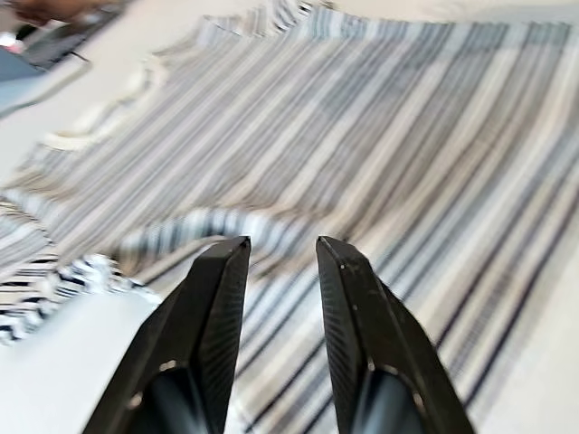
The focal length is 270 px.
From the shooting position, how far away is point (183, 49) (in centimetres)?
39.8

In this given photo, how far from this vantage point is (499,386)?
0.119 m

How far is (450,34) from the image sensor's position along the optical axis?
0.252 meters

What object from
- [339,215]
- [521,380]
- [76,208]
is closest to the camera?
[521,380]

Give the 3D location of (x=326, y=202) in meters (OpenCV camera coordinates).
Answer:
(0.025, -0.021, 0.198)

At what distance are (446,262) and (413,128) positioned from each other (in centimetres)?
11.5

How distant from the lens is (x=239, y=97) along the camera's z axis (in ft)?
1.009

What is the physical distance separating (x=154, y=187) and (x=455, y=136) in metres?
0.264

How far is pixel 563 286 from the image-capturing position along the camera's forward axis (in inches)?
5.16

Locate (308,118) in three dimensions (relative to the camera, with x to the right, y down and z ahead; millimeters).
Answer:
(16, -106, 256)

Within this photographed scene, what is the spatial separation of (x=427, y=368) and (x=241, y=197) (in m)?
0.194

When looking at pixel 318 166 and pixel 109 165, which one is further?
pixel 109 165

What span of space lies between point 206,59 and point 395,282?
380 millimetres

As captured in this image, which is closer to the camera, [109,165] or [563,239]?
[563,239]

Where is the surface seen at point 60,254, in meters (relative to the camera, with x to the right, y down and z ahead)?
(-0.210, 0.020, 0.249)

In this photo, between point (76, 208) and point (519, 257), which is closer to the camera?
point (519, 257)

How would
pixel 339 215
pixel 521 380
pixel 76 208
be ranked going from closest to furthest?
pixel 521 380
pixel 339 215
pixel 76 208

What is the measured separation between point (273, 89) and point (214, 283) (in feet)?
0.929

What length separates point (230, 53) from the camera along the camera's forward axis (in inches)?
14.15

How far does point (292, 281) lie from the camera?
0.532ft

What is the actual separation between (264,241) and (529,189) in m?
0.163

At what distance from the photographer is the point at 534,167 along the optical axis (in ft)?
0.544

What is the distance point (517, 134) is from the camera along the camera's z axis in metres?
0.182
